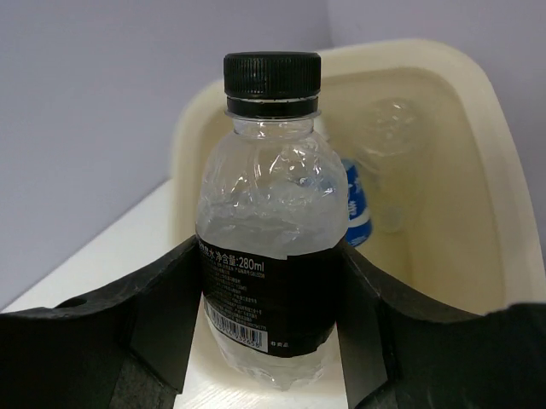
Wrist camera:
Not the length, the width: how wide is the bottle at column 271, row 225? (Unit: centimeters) around 5.4 cm
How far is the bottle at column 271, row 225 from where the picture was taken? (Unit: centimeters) around 10.7 cm
